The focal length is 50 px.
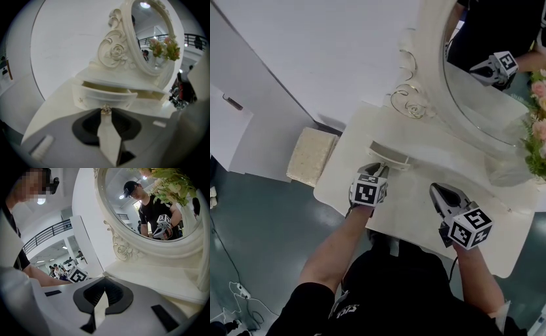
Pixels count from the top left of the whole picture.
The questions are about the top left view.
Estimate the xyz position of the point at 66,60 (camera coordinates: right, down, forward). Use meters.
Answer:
(-0.225, -0.137, 0.227)

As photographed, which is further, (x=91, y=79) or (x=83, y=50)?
(x=83, y=50)

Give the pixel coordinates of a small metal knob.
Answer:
(105,109)

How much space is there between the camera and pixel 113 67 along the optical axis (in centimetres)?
23.3

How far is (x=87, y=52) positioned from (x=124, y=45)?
18.0 centimetres

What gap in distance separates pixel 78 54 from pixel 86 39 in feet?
0.288

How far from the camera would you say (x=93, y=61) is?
21.6cm

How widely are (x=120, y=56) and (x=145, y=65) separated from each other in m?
0.159

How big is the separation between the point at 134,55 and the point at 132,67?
6.3cm

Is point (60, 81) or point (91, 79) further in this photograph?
point (60, 81)

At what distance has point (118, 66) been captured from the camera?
9.20 inches

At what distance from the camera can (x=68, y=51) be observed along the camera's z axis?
0.203 meters

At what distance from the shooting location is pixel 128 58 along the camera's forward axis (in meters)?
0.216

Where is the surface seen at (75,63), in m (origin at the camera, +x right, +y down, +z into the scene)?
(-0.167, -0.117, 0.239)

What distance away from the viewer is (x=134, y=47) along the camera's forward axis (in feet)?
0.583

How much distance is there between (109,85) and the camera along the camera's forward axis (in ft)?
0.436

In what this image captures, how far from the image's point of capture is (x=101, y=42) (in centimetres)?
17.1

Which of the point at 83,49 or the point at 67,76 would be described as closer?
the point at 83,49
